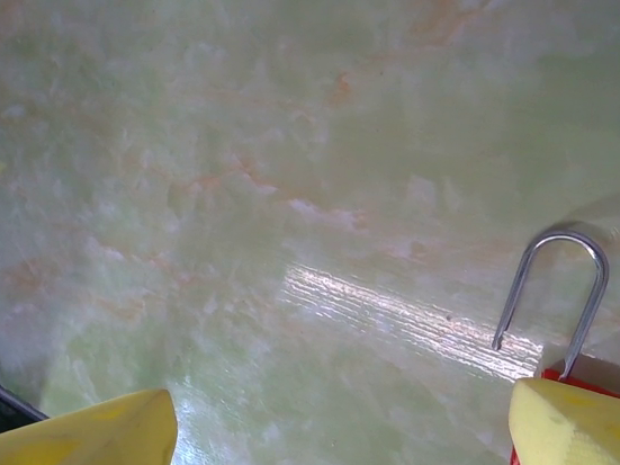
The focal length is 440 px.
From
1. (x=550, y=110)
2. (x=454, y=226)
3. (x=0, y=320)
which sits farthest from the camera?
(x=0, y=320)

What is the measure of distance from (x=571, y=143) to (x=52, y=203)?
0.32 metres

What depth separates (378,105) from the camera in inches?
7.20

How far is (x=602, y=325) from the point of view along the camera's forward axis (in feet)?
0.53

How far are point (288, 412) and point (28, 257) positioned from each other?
24.4 centimetres

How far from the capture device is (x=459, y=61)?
0.534ft

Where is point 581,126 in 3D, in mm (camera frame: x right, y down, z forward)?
(96, -37, 148)

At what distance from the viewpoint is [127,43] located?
243 millimetres

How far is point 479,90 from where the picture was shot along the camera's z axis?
0.16 meters

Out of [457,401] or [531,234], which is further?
[457,401]

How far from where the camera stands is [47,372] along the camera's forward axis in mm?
384

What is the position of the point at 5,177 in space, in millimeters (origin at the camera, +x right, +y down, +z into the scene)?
(-229, -41, 338)

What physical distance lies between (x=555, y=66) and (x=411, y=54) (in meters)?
0.05

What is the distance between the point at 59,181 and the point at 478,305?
0.28m

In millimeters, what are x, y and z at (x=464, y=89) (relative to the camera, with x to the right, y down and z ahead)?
(59, -55, 165)

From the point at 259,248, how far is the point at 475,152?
0.12m

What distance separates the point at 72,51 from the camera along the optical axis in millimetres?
267

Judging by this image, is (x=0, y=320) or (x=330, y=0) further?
(x=0, y=320)

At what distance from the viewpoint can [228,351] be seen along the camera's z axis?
0.27 meters

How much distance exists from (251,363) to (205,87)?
155 mm

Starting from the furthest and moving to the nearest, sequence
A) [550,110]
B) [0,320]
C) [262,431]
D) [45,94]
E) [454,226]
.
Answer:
1. [0,320]
2. [45,94]
3. [262,431]
4. [454,226]
5. [550,110]

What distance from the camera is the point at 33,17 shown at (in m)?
0.28

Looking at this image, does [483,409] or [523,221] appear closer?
[523,221]
